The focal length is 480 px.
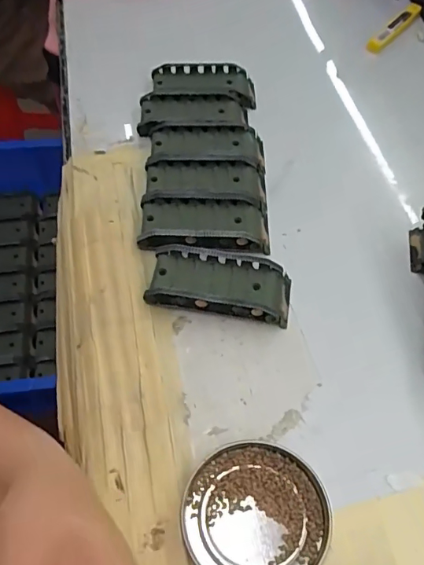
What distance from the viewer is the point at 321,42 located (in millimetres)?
638

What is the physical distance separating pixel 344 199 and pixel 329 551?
0.875ft

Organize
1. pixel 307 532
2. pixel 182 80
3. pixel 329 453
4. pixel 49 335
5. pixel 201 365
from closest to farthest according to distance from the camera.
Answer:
pixel 307 532 < pixel 329 453 < pixel 201 365 < pixel 182 80 < pixel 49 335

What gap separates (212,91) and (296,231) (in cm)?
16.8

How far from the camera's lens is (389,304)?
35.3cm

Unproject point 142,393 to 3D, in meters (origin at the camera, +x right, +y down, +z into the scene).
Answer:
(-0.043, 0.069, 0.291)

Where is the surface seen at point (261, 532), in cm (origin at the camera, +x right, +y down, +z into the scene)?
(2.7, 13.8, 25.1)

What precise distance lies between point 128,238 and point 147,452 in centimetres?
16.1

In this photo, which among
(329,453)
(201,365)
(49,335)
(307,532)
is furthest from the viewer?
(49,335)

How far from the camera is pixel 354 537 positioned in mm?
247

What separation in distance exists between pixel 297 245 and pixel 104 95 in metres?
0.494

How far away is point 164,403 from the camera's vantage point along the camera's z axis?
0.291 metres

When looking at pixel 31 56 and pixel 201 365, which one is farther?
pixel 31 56

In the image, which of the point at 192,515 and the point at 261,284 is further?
the point at 261,284

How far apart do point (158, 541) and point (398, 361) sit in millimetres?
192

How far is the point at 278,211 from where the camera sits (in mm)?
392

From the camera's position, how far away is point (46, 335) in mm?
583

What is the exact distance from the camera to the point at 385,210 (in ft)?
1.295

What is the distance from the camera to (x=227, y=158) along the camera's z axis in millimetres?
405

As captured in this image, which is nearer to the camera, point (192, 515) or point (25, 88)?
point (192, 515)

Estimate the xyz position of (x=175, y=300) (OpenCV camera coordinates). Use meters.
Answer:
(-0.024, 0.014, 0.323)

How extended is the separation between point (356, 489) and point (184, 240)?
19.9cm

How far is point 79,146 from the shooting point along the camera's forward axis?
18.04 inches
